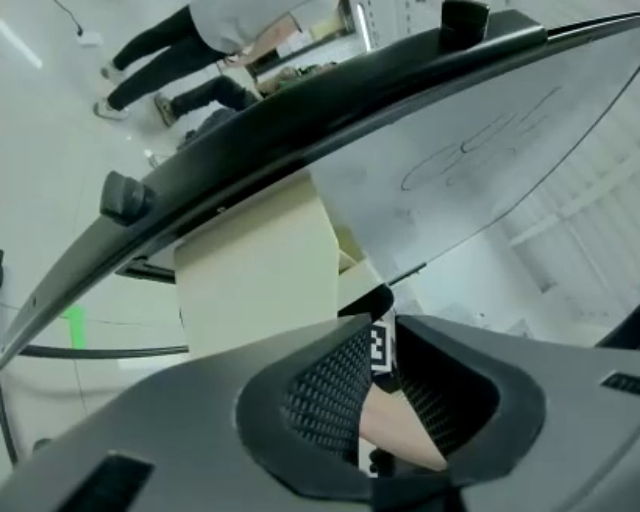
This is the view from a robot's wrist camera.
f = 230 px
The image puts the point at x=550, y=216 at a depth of 1.66 metres.
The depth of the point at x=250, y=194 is 0.13 metres.
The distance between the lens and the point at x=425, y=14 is 1.72 metres.
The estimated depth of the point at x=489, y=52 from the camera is 0.07 metres.
